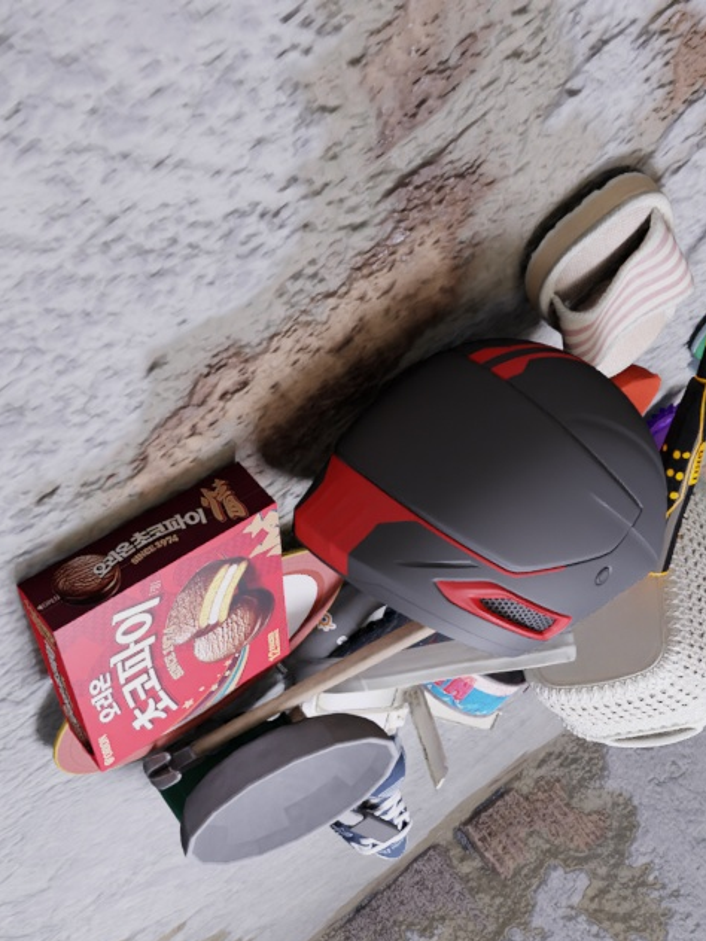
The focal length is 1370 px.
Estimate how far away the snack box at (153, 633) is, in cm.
76.3
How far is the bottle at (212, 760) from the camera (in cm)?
112.2
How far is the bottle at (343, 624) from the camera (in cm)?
103.4
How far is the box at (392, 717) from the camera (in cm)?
118.1
